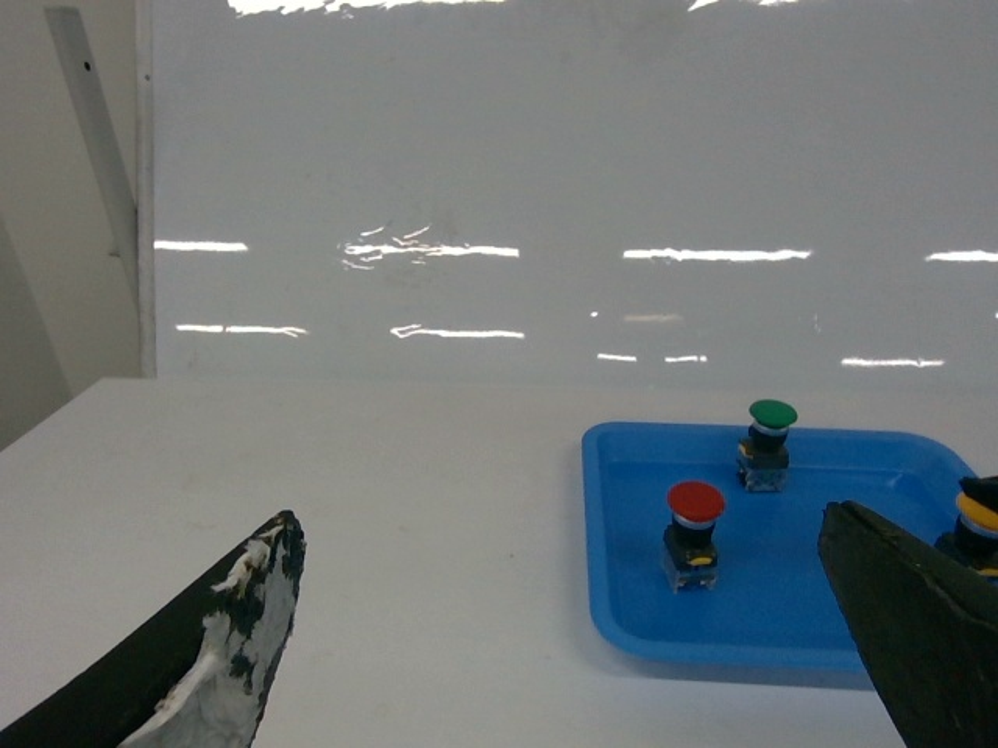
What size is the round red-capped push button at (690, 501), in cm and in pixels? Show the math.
Actual size ≈ 3.8 cm
Opposite edges: (668, 501), (724, 501)
Apparent size = 724 - 668 = 56 px
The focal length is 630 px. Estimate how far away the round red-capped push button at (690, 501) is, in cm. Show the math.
Depth = focal length × actual size / apparent size = 630 × 3.8 / 56 = 42.8 cm
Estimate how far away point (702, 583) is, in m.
0.45
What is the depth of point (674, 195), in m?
0.71
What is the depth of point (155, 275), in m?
0.75
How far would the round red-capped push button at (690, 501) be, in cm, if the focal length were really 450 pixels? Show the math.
Depth = focal length × actual size / apparent size = 450 × 3.8 / 56 = 30.5 cm
